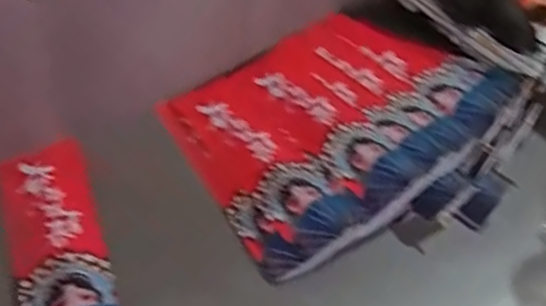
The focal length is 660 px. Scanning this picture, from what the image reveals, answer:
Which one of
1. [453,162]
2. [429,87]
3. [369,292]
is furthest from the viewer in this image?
[429,87]

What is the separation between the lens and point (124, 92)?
29.13 inches

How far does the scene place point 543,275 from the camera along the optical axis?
2.204 ft

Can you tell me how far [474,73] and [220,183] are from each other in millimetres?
337

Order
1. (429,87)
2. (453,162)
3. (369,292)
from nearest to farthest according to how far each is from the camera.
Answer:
(369,292) → (453,162) → (429,87)

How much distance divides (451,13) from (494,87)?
12.6 cm

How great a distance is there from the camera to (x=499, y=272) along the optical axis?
678 mm

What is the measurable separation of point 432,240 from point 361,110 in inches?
6.55

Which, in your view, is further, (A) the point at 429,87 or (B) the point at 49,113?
(A) the point at 429,87

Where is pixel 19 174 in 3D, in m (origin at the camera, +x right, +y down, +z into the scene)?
(-0.253, 0.022, 0.690)

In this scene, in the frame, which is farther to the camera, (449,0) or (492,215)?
(449,0)

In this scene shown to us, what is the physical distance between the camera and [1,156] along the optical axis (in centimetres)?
69.0

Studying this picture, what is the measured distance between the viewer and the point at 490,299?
2.159 ft

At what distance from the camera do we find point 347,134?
2.357 feet

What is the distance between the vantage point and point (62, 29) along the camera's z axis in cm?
64.9

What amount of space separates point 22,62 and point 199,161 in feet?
0.655

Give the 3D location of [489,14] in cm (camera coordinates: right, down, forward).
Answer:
(25.2, -16.1, 76.0)

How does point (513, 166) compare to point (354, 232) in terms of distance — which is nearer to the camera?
point (354, 232)

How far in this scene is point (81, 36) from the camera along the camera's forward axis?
2.189ft

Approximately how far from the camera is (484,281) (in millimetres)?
669

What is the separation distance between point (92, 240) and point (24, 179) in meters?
0.100

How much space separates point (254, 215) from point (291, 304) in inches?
4.30

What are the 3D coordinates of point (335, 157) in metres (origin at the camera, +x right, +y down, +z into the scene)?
(0.067, 0.005, 0.711)
